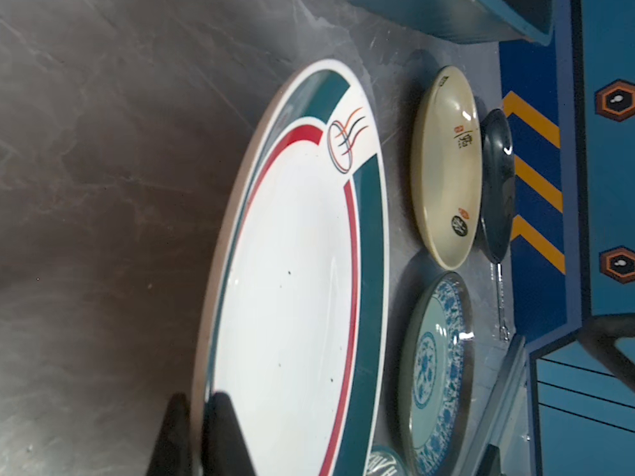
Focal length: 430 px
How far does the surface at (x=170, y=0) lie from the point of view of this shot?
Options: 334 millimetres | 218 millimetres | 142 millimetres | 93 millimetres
142 millimetres
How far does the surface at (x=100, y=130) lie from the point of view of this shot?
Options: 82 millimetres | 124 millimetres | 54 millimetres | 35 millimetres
124 millimetres
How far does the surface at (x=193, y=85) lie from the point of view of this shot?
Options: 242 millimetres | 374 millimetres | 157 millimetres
157 millimetres
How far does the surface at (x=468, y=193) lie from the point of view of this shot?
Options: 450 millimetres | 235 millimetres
450 millimetres
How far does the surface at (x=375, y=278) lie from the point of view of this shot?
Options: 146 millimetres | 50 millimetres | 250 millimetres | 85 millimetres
250 millimetres
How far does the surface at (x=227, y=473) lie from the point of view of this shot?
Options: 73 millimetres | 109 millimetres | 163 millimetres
73 millimetres
